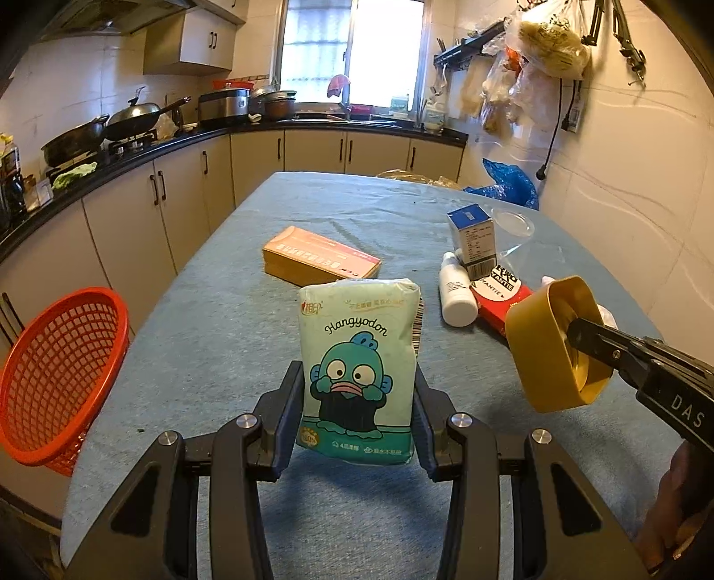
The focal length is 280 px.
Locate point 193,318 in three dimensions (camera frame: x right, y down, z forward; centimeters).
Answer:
(-13.0, 1.8, 19.2)

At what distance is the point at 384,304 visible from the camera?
101 mm

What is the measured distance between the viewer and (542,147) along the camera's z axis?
68.9 centimetres

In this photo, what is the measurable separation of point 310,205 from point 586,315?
0.381 metres

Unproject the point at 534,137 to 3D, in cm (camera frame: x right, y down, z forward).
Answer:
(66.0, -58.7, 72.2)

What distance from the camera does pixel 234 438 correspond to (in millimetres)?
65

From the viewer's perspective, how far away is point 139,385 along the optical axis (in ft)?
0.444

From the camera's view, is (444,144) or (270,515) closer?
(270,515)

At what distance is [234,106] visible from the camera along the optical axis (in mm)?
1231

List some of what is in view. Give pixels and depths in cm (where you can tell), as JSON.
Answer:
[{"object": "white bottle", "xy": [455, 295], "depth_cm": 21.1}, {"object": "tissue pack", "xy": [359, 370], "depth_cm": 9.7}, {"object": "orange box", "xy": [321, 261], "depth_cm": 23.1}, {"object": "red basket", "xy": [58, 379]}]

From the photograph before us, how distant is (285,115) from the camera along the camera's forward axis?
1556 millimetres

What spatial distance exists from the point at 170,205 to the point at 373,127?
3.765 feet

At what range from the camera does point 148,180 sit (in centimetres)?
74.5

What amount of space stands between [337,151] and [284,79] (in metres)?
1.015

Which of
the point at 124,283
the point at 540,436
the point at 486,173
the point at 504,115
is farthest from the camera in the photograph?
the point at 486,173

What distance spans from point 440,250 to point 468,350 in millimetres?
163

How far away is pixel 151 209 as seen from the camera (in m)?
0.807

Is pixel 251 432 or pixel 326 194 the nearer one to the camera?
pixel 251 432
